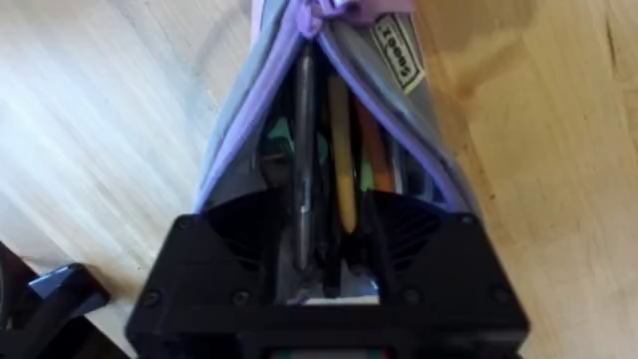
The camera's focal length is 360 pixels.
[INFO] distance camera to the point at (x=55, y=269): 305 mm
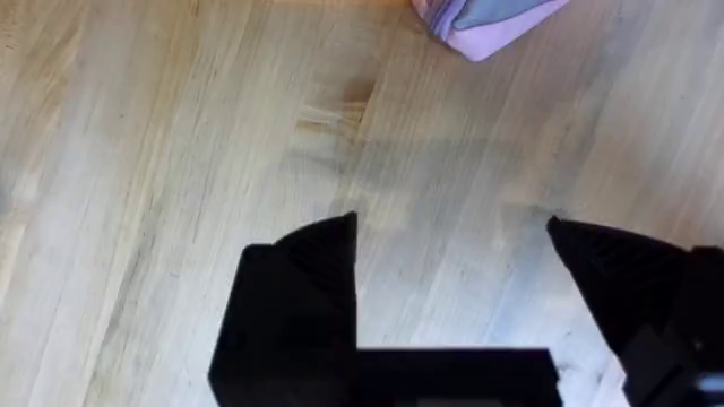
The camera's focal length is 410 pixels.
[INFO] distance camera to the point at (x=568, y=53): 287 mm
